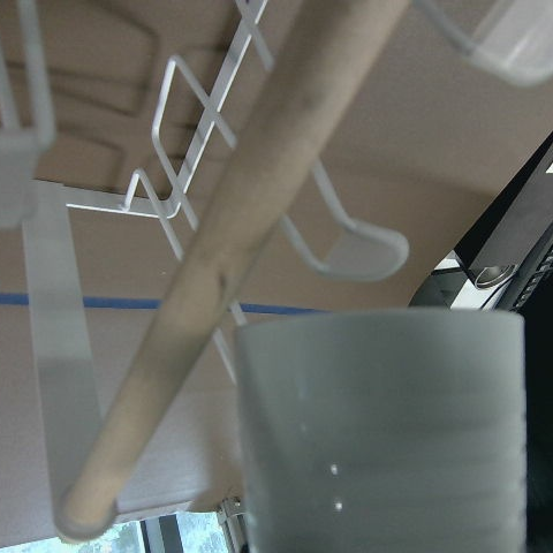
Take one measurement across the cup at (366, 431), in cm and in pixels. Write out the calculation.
Real size ≈ 5.6 cm
Opposite edges: (241, 434), (525, 429)
Size in pixels = √((525 - 241)² + (434 - 429)²) = 284 px
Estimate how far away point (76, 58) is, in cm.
23.0
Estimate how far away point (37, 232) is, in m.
0.242
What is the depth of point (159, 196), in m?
0.301
